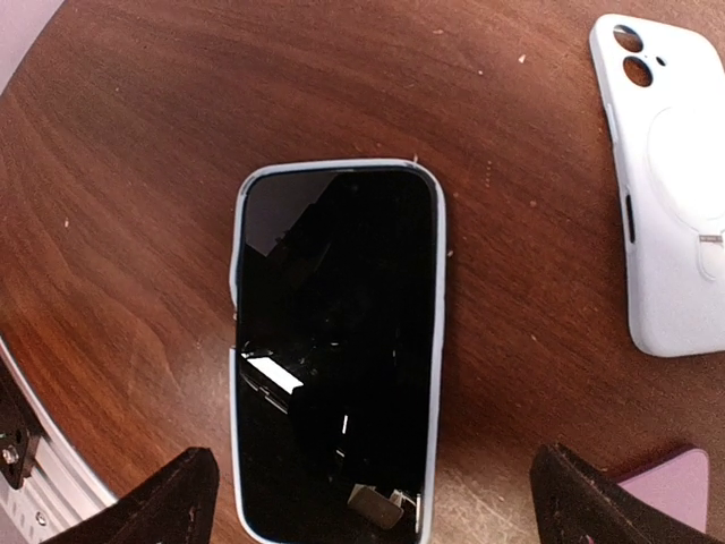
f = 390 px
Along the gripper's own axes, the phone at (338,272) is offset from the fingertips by 0.012 m left, 0.033 m up and 0.057 m forward.
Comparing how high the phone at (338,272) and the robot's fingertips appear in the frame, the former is higher.
